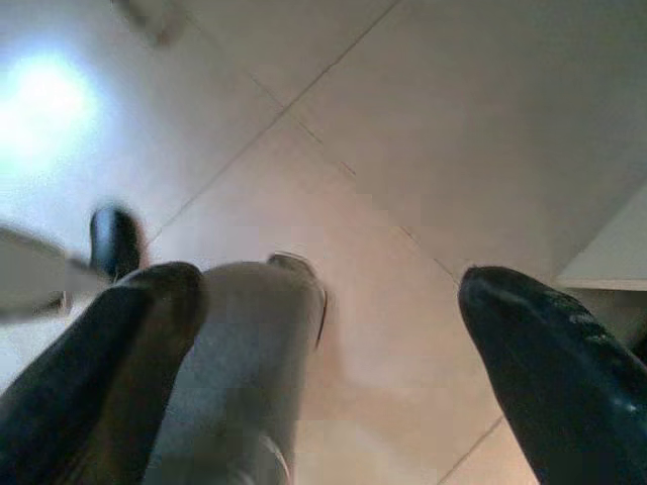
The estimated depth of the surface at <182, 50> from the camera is 632 mm.
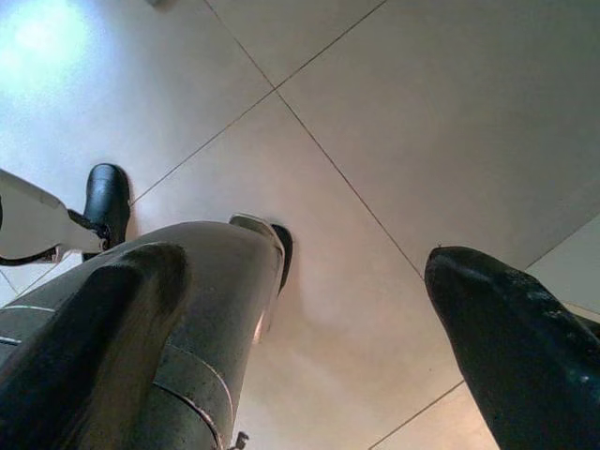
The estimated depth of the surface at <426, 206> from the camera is 605 mm.
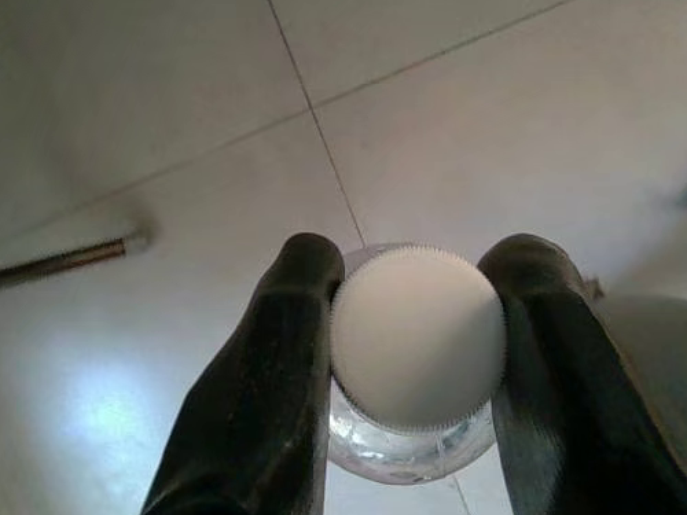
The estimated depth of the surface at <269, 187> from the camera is 618 mm.
